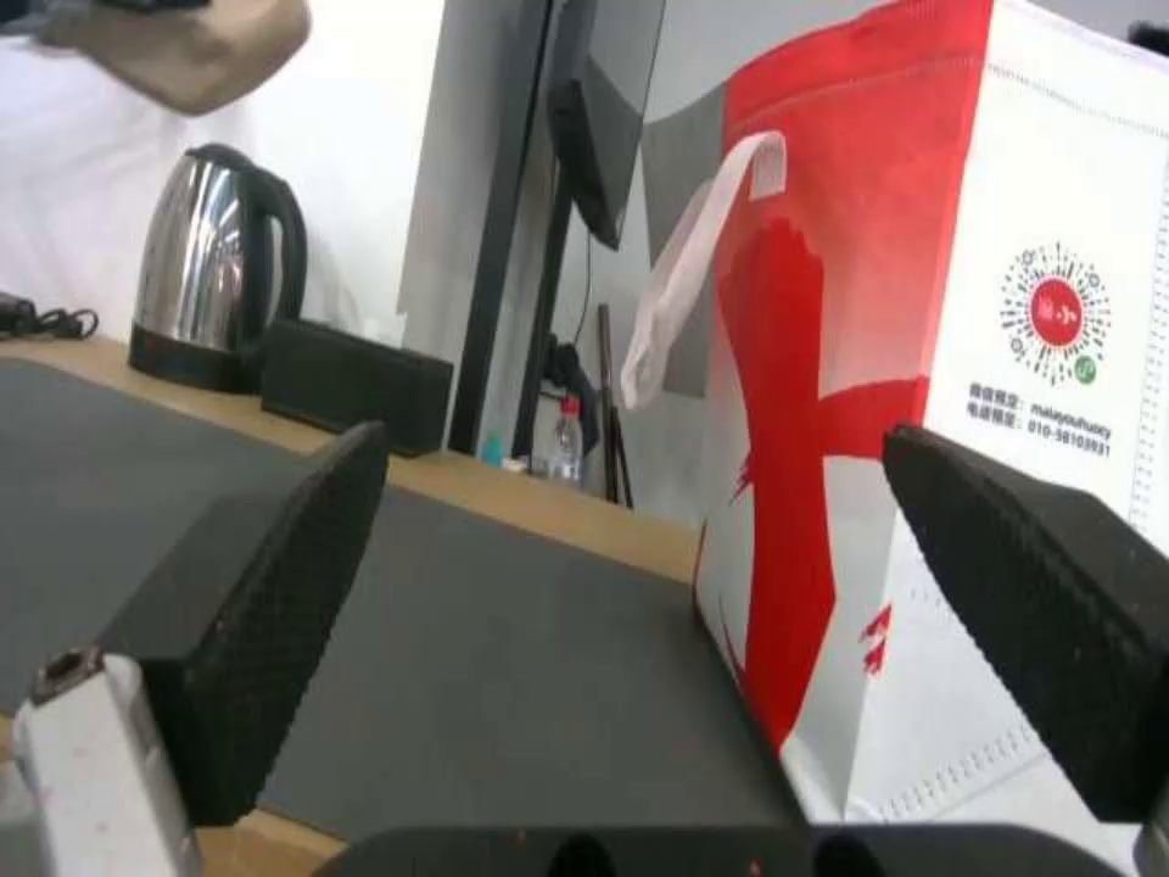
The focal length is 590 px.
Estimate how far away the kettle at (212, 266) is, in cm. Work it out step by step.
Physical size ≈ 20.0 cm
Edges: (145, 254), (304, 283)
Size in the image = √((304 − 145)² + (283 − 254)²) = 162 px
Distance = focal length × physical size / size in the image = 590 × 20.0 / 162 = 72.8 cm
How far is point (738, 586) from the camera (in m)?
0.39
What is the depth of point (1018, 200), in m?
0.27
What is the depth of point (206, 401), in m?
0.72
